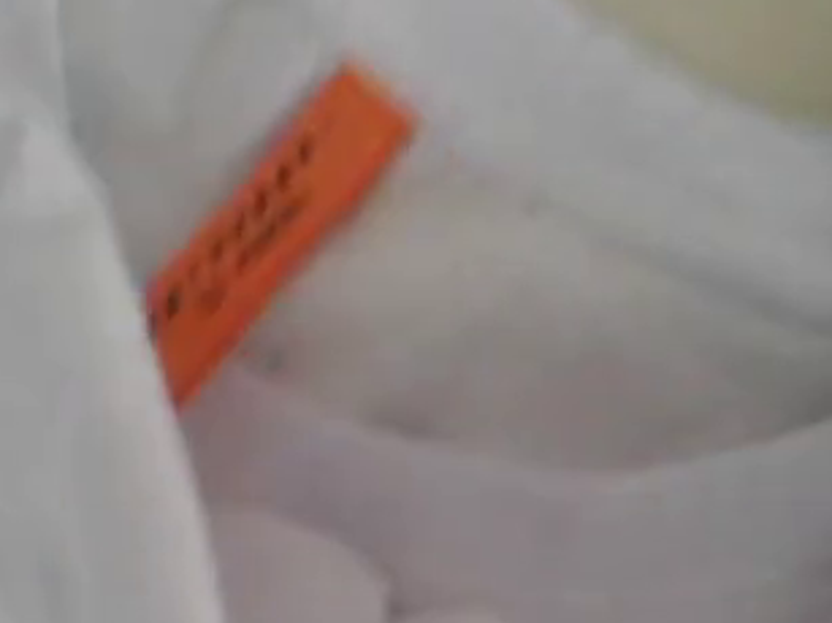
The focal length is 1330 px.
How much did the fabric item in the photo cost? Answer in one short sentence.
I can't tell the price from the photo.

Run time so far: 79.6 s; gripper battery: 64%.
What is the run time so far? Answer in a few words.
79.6 s

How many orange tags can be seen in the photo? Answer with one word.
One

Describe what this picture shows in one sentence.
It is a blurry close-up of white fabric with an orange tag that has dark printing on it.

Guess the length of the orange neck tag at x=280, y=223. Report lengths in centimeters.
5.0 centimeters.

